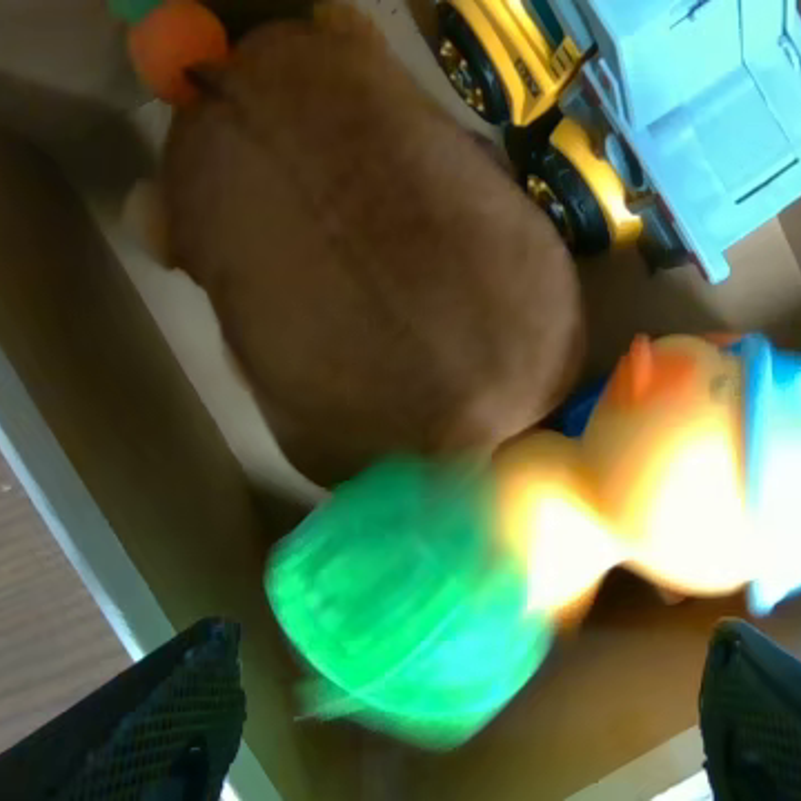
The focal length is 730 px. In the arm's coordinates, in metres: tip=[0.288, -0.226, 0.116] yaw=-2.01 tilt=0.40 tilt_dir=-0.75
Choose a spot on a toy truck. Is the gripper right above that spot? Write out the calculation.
Toy truck: pixel (670, 99)
Going straight down, the gripper lands at: (431, 575)
Offset right in the picture ≈ 0.050 m
Offset up in the picture ≈ 0.092 m
Picture right, in the arm's axes = (cos(yaw), sin(yaw)) = (cos(-2.01), sin(-2.01)) = (-0.425, -0.905)
Picture up, in the arm's axes = (-sin(yaw), cos(yaw)) = (0.905, -0.425)
Move = offset right × picture right + offset up × picture up = 0.050 × (-0.425, -0.905) + 0.092 × (0.905, -0.425) = (0.062, -0.084) m
Goal = tip + move = (0.288, -0.226) + (0.062, -0.084) = (0.350, -0.310) m
Distance to move = √(0.062² + (-0.084)²) = 0.104 m
Lined up (within 0.02 m)? 0.104 ≥ 0.02, so no
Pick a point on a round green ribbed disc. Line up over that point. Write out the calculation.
Round green ribbed disc: pixel (419, 637)
Going straight down, the gripper lands at: (431, 575)
Offset right in the picture ≈ -0.003 m
Offset up in the picture ≈ -0.010 m
Picture right, in the arm's axes = (cos(yaw), sin(yaw)) = (cos(-2.01), sin(-2.01)) = (-0.425, -0.905)
Picture up, in the arm's axes = (-sin(yaw), cos(yaw)) = (0.905, -0.425)
Move = offset right × picture right + offset up × picture up = -0.003 × (-0.425, -0.905) + (-0.010) × (0.905, -0.425) = (-0.008, 0.007) m
Goal = tip + move = (0.288, -0.226) + (-0.008, 0.007) = (0.280, -0.219) m
Distance to move = √((-0.008)² + 0.007²) = 0.011 m
Lined up already (within 0.02 m)? 0.011 < 0.02, so yes
